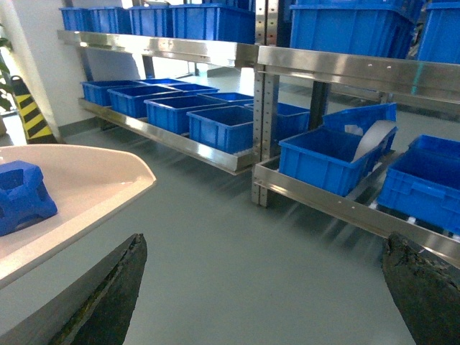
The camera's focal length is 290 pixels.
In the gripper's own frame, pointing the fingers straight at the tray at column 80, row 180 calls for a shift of 178 mm left and 88 mm down.
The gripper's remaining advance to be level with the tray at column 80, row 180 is 188 mm.
